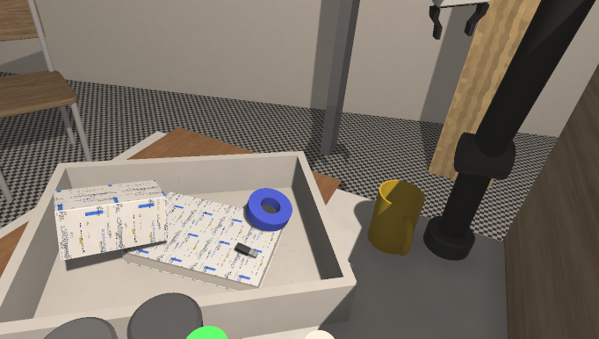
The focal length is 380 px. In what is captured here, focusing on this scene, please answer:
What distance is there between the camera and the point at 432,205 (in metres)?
2.116

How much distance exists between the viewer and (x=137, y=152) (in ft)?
2.570

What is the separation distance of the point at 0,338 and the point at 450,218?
0.573m

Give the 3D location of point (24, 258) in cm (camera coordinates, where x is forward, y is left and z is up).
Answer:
(45.8, 32.7, -10.6)

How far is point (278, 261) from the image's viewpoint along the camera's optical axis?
57.5 cm

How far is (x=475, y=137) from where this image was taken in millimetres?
512

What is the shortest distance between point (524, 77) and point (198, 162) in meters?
0.490

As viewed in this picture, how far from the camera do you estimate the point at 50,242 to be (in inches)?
20.97

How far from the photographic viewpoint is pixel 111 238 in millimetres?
496

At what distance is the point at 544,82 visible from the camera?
42.1 centimetres

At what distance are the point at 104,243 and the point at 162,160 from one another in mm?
185

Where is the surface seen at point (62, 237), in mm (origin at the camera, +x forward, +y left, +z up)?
(464, 285, -82)

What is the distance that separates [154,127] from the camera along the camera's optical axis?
2.556 metres

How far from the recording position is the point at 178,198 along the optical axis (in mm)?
637

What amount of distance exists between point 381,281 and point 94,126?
8.096 ft

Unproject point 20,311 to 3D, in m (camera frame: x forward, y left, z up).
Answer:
(0.444, 0.320, -0.163)

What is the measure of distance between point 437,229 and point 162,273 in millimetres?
426
